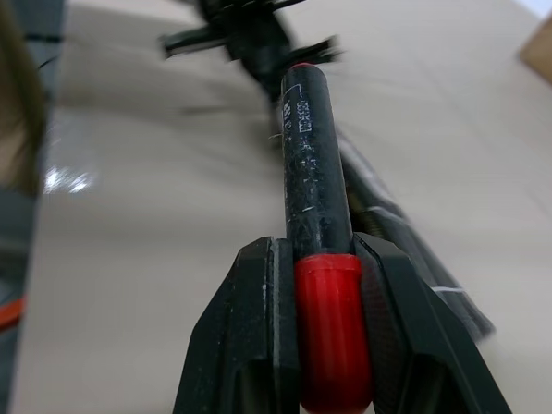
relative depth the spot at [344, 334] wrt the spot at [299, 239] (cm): -2.0
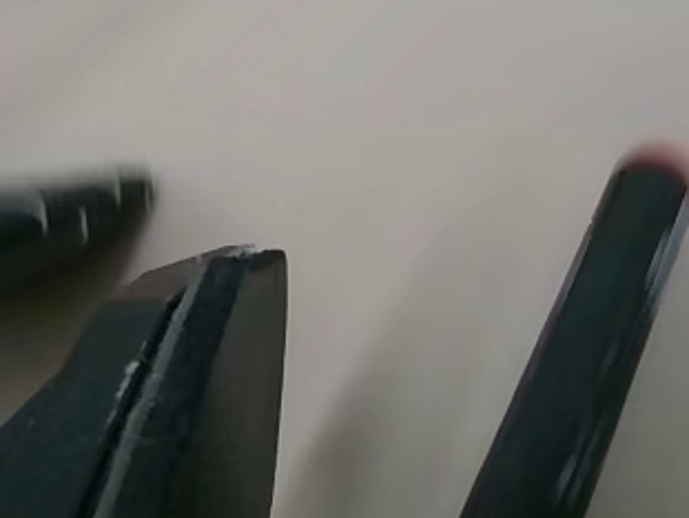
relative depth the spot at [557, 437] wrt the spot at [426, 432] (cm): -2.6
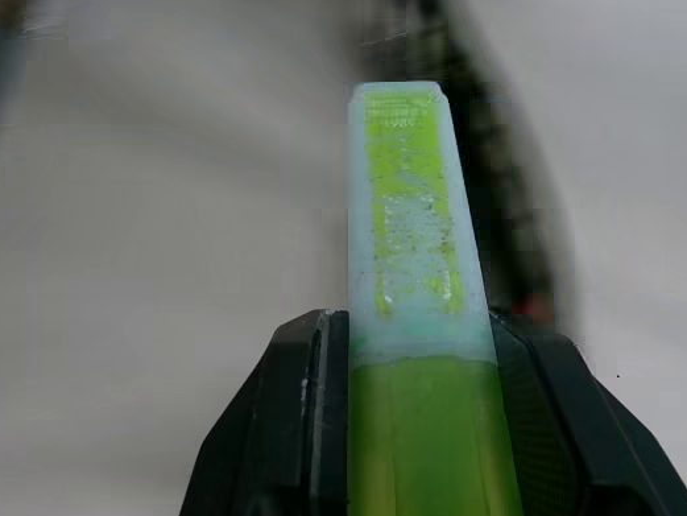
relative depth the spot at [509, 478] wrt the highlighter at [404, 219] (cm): -2.8
